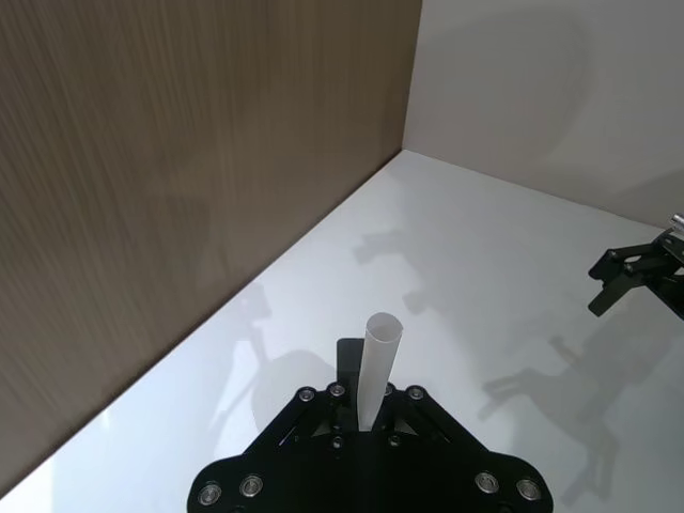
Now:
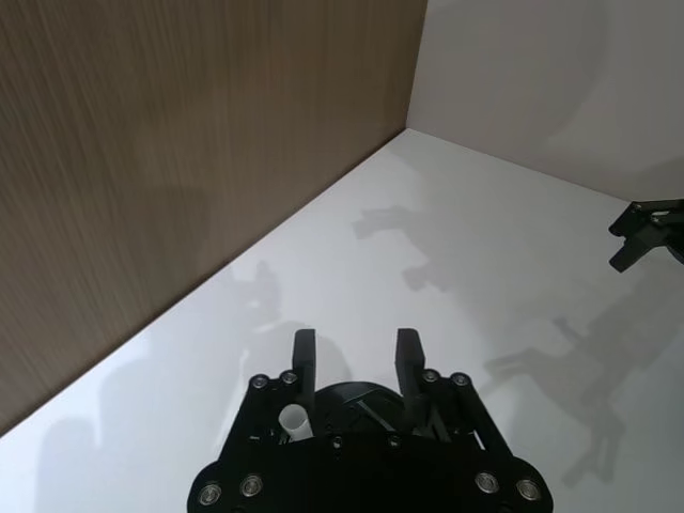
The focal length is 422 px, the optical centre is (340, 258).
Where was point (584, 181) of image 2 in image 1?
[576, 197]
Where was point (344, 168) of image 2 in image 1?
[344, 193]
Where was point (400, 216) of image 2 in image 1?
[399, 239]
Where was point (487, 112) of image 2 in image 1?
[481, 133]
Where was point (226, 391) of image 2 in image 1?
[238, 421]
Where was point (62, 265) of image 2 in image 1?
[83, 311]
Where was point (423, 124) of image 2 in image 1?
[420, 145]
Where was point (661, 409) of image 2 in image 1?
[654, 425]
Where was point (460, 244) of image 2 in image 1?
[457, 266]
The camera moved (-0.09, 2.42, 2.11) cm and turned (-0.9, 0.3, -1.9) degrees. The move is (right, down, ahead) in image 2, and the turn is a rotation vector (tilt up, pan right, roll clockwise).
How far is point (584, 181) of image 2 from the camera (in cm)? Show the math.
Same point in image 1: (576, 197)
Lens distortion: small
Corrected for the turn = (576, 197) rotated by (0.9, -0.3, 1.9) degrees = (576, 198)
Shift in y = 198 - 181 = 17 px
Pixels from centre = 198 - 258 = -60 px
Depth = (focal length * move down - pixels from centre * move ahead) / shift = (422 * 2.42 - (-60) * 2.11) / 17 = (1021.24 - (-126.6)) / 17 = 1147.84 / 17 = 67.5 cm
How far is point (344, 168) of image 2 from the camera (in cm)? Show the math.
Same point in image 1: (344, 193)
Lens distortion: small
Corrected for the turn = (344, 193) rotated by (0.9, -0.3, 1.9) degrees = (344, 186)
Shift in y = 186 - 168 = 18 px
Pixels from centre = 186 - 258 = -72 px
Depth = (focal length * move down - pixels from centre * move ahead) / shift = (422 * 2.42 - (-72) * 2.11) / 18 = (1021.24 - (-151.92)) / 18 = 1173.16 / 18 = 65.2 cm
